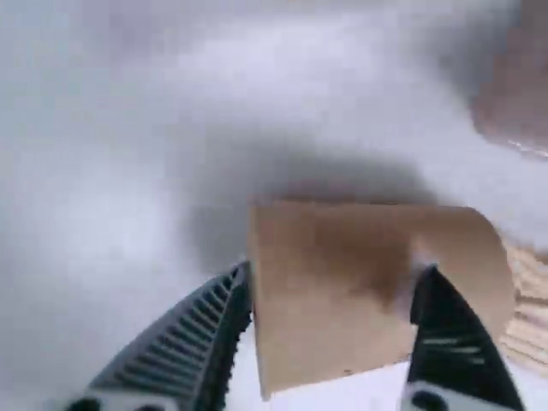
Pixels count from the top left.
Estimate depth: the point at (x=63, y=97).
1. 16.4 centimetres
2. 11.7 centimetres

1.

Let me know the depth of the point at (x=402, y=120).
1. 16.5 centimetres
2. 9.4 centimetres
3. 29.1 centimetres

1.

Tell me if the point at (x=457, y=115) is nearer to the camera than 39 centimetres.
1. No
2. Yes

2.

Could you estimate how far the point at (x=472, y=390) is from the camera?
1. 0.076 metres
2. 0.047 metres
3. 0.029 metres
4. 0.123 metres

1.

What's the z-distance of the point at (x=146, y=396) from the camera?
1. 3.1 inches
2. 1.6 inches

1.

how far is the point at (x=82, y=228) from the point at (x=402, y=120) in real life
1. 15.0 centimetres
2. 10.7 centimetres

1.

